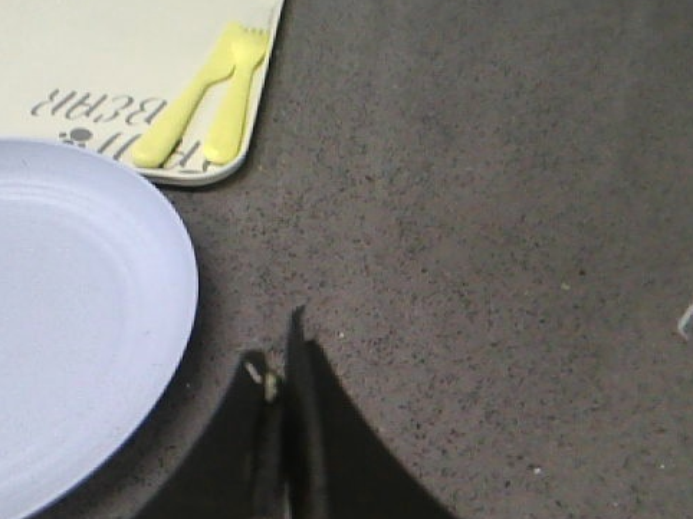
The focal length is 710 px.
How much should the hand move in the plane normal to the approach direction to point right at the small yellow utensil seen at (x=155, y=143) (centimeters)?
It's 7.4 centimeters left and 4.2 centimeters down in the gripper's frame.
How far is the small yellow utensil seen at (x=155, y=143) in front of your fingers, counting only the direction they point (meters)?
About 0.316 meters.
